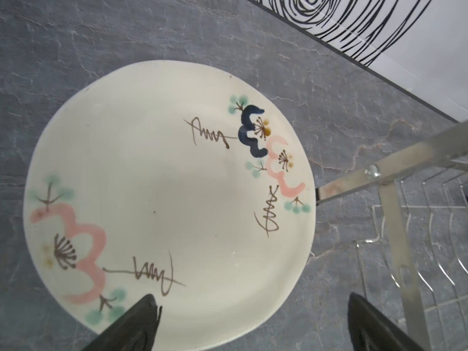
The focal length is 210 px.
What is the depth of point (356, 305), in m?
0.09
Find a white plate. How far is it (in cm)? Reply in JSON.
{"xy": [181, 210], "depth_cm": 15.6}
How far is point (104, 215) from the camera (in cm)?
13.4
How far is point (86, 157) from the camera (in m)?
0.14
